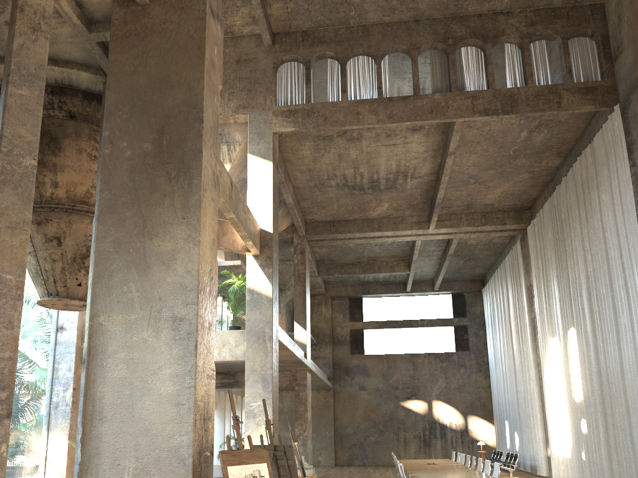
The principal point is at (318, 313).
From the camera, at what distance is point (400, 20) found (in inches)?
530

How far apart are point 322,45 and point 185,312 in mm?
10745

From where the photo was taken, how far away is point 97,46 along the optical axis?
6.64m

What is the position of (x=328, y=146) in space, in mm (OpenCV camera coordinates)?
(248, -4577, 15044)

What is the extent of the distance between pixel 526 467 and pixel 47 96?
1991cm

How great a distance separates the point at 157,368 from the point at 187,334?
0.41 meters

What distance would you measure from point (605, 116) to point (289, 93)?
7.70 metres

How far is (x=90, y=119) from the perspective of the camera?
7648 mm

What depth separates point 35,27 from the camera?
5347 millimetres

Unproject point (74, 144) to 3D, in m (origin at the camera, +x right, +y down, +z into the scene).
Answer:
(-3.42, -2.36, 7.66)

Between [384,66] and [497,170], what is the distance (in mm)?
5093

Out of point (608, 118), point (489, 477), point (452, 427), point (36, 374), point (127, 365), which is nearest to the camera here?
point (127, 365)

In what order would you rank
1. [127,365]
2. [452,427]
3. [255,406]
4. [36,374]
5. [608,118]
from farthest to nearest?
[36,374] → [452,427] → [608,118] → [255,406] → [127,365]

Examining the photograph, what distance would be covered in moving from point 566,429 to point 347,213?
10072 millimetres

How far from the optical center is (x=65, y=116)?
7528mm

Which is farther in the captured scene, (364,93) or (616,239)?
(364,93)

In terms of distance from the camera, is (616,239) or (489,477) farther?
(616,239)

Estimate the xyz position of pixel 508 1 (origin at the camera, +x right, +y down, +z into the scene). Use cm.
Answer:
(447, -736, 1293)

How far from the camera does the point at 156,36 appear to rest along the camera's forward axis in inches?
234

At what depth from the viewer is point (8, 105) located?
5.06 metres

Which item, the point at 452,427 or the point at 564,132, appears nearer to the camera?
the point at 564,132

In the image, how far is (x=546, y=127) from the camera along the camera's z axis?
1429cm

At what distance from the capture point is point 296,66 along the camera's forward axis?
45.6ft
